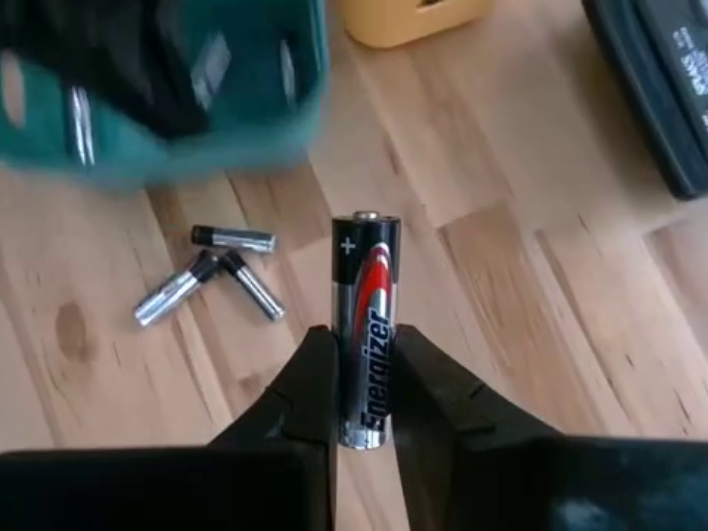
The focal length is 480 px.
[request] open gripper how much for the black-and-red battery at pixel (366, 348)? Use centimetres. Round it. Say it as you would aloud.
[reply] One centimetre.
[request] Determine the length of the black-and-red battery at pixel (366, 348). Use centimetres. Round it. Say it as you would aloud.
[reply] Five centimetres.
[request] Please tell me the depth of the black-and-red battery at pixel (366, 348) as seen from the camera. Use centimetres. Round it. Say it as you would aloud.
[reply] Nine centimetres.
